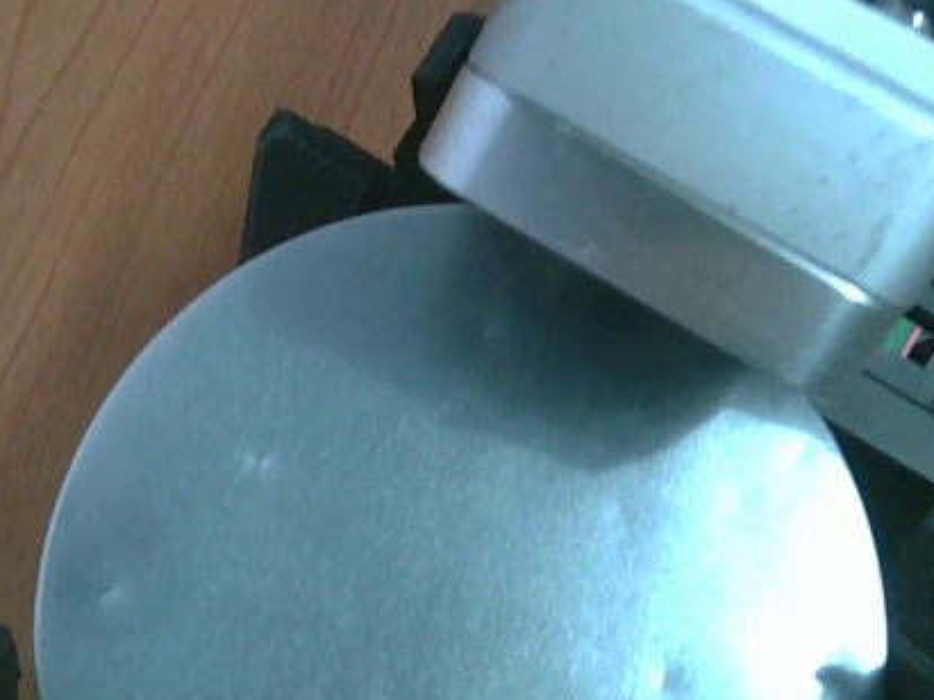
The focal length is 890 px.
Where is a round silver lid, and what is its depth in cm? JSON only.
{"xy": [457, 589], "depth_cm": 8.4}
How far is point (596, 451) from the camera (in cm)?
8.6
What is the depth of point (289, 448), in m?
0.087
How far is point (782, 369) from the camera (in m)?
0.070
